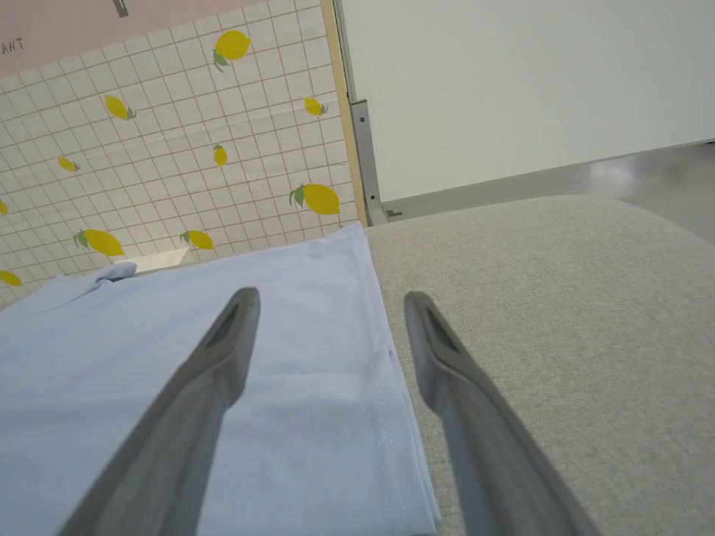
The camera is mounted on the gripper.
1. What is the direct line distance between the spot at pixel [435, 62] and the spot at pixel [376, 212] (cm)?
40.1 centimetres
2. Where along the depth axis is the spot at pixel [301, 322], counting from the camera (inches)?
11.4 inches
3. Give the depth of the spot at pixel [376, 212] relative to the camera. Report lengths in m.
1.070 metres
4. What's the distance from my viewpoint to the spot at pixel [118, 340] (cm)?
30.6 centimetres
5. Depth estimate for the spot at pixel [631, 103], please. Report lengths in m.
1.026 metres
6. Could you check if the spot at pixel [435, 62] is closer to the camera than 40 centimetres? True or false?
False
